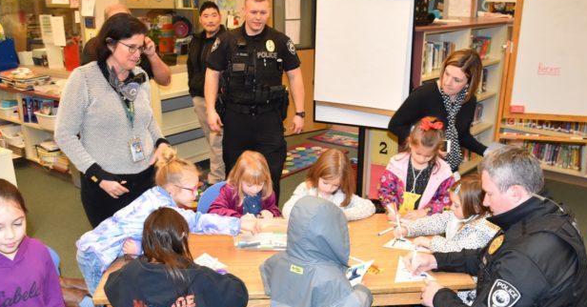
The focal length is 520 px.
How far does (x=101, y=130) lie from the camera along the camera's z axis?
8.64ft

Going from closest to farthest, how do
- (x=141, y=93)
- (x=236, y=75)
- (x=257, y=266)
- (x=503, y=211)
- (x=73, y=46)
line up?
(x=503, y=211)
(x=257, y=266)
(x=141, y=93)
(x=236, y=75)
(x=73, y=46)

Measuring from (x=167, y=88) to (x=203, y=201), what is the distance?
246 cm

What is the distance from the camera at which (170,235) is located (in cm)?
194

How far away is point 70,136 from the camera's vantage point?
2559 millimetres

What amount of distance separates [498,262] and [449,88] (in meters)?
1.62

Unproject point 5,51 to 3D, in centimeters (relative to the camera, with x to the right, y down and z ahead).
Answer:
(-314, -111, 583)

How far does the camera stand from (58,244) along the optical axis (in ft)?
13.6

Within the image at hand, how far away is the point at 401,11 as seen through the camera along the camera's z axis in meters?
3.84

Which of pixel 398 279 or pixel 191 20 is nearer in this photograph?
pixel 398 279

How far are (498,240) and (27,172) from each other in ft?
17.4

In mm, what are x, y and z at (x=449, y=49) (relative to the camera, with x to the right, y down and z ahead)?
(1460, -977, 4885)

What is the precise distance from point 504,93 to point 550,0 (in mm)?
788

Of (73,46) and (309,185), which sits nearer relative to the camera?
(309,185)

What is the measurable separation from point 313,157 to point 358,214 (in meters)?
3.52

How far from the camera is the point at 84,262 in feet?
7.55

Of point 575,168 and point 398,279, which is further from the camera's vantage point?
point 575,168

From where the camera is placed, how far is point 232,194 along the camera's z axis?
2.93 m

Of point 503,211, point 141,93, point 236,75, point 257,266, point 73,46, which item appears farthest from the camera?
point 73,46

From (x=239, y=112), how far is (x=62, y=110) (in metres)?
1.24

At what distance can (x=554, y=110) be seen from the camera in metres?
4.29

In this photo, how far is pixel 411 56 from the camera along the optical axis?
3.92 metres

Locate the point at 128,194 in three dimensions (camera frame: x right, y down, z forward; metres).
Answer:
(-0.86, 0.21, 2.75)
